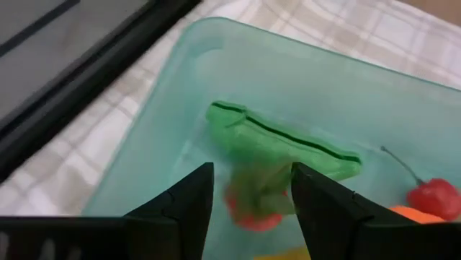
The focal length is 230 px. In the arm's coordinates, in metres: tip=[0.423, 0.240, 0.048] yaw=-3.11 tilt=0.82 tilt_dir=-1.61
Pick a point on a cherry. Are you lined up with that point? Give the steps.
Cherry: pixel (432, 195)
Where the gripper would land if lowered straight down: (250, 181)
Error right in the picture: about 0.112 m
Error up in the picture: about -0.004 m
Picture right, in the arm's axes = (cos(yaw), sin(yaw)) = (cos(-3.11), sin(-3.11)) = (-1.000, -0.032)
Picture up, in the arm's axes = (-sin(yaw), cos(yaw)) = (0.032, -1.000)
Move = error right * picture right + error up * picture up = 0.112 * (-1.000, -0.032) + (-0.004) * (0.032, -1.000) = (-0.112, 0.000) m
Goal = tip + move = (0.423, 0.240) + (-0.112, 0.000) = (0.311, 0.240) m
Length of the move = sqrt((-0.112)^2 + 0.000^2) = 0.112 m
Lined up (within 0.02 m)? 0.112 >= 0.02, so no
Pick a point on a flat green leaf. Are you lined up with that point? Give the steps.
Flat green leaf: pixel (280, 141)
Where the gripper would land if lowered straight down: (250, 181)
Error right in the picture: about 0.019 m
Error up in the picture: about 0.024 m
Picture right, in the arm's axes = (cos(yaw), sin(yaw)) = (cos(-3.11), sin(-3.11)) = (-1.000, -0.032)
Picture up, in the arm's axes = (-sin(yaw), cos(yaw)) = (0.032, -1.000)
Move = error right * picture right + error up * picture up = 0.019 * (-1.000, -0.032) + 0.024 * (0.032, -1.000) = (-0.018, -0.025) m
Goal = tip + move = (0.423, 0.240) + (-0.018, -0.025) = (0.405, 0.215) m
Length of the move = sqrt((-0.018)^2 + (-0.025)^2) = 0.031 m
Lined up (within 0.02 m)? 0.031 >= 0.02, so no
